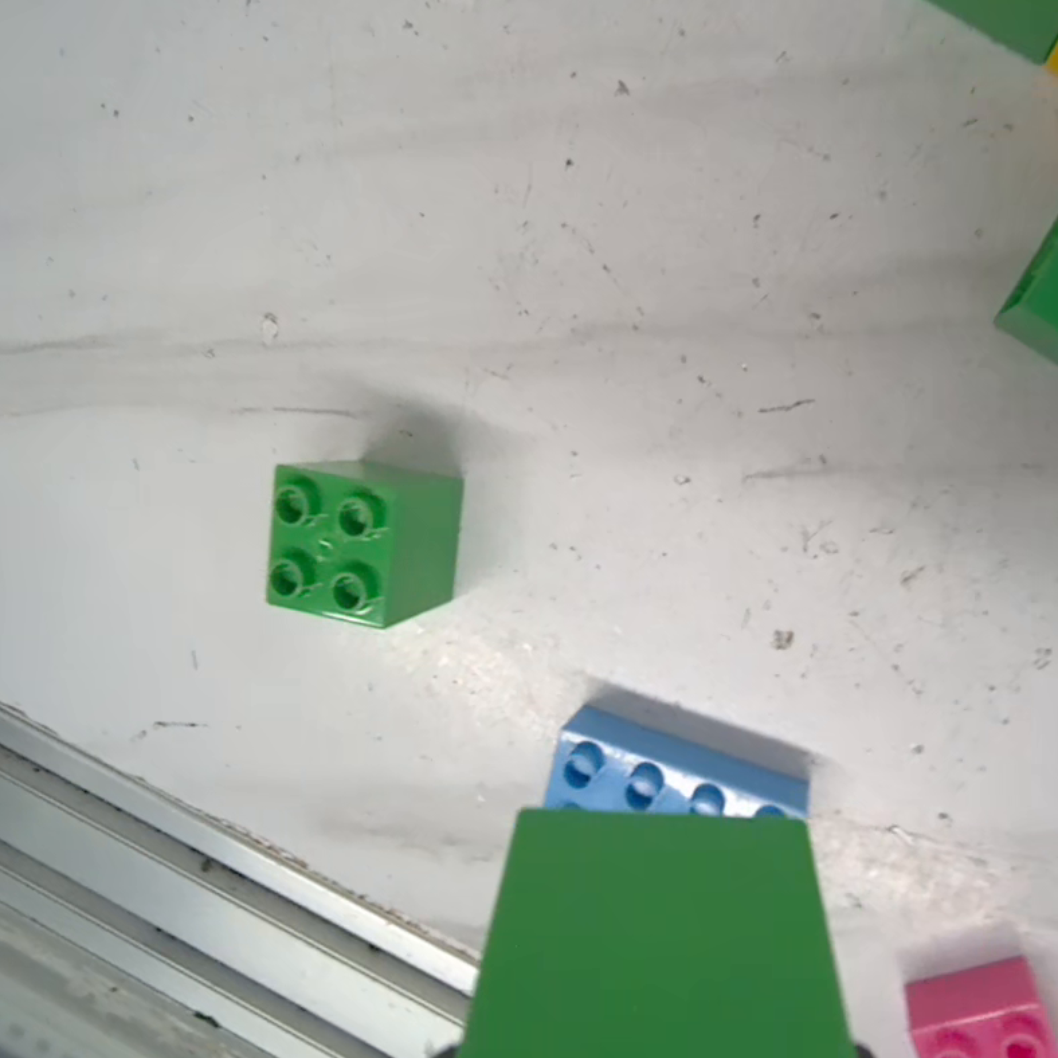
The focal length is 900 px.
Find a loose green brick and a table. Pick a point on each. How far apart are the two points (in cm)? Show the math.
Loose green brick: pixel (361, 544), depth ≈ 20.7 cm
Table: pixel (791, 195), depth ≈ 21.5 cm
Gap across the image ≈ 12.6 cm
Depth gap = 21.5 - 20.7 = 0.8 cm
Total distance = sqrt(gap across the image^2 + depth gap^2) = sqrt(12.6^2 + 0.8^2) = 12.6 cm
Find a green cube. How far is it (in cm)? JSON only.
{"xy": [657, 960], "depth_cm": 8.0}
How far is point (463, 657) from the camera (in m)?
0.25
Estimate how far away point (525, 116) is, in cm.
22.5
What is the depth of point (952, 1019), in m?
0.21
